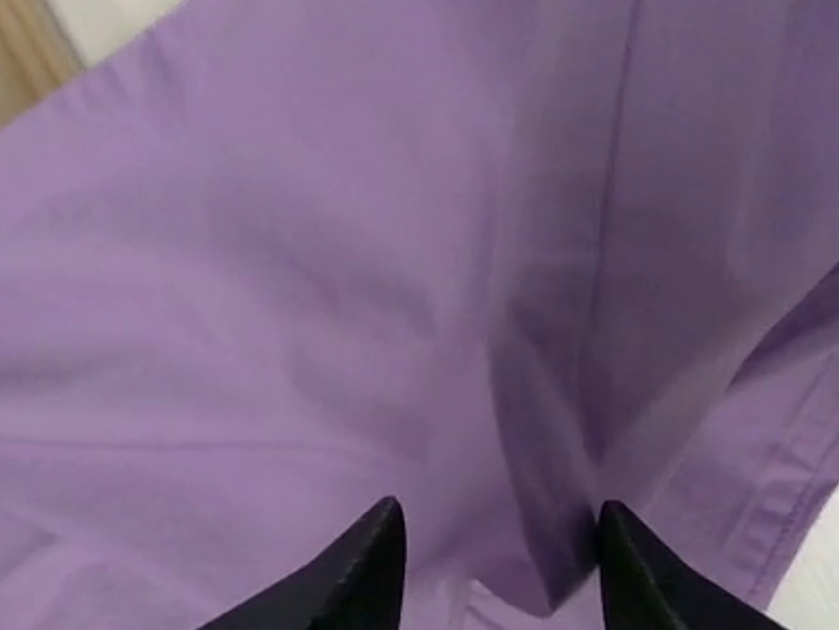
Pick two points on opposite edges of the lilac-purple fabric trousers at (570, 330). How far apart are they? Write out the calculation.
Real span: about 21.3 cm
Edges: (189, 2), (804, 531)
Apparent span = sqrt((804 - 189)^2 + (531 - 2)^2) = 811 px
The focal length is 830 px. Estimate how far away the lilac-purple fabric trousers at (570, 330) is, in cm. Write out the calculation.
Distance = focal length * real span / apparent span = 830 * 21.3 / 811 = 21.8 cm
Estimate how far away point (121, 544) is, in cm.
29.2
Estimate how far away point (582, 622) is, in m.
0.254
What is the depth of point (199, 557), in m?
0.285
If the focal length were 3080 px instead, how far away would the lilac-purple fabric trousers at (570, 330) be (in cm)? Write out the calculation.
Distance = focal length * real span / apparent span = 3080 * 21.3 / 811 = 80.9 cm
